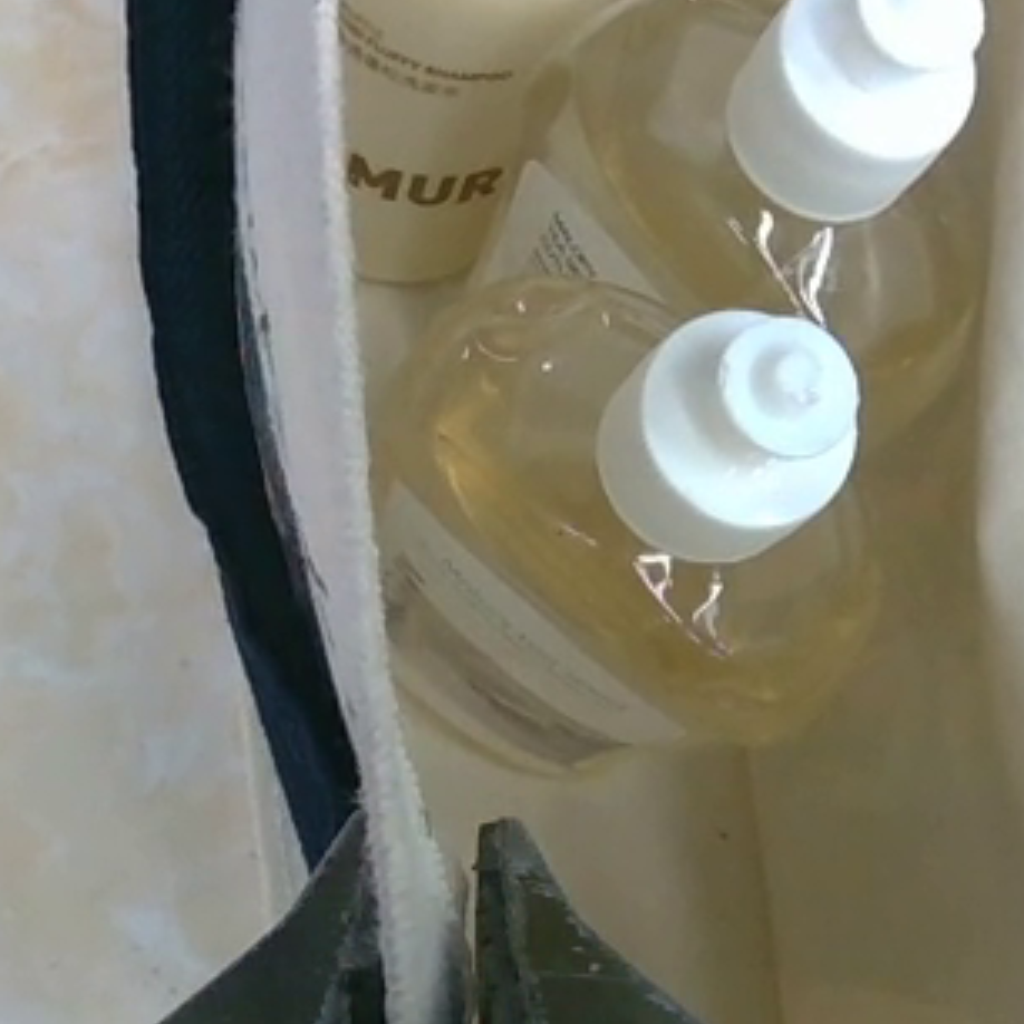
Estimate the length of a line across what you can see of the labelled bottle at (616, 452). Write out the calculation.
Physical size ≈ 7.2 cm
Endpoints: (599, 284), (648, 743)
Size in pixels = √((648 - 599)² + (743 - 284)²) = 462 px
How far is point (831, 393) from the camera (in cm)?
15.7
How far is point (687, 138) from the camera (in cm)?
19.0
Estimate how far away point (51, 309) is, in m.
0.337
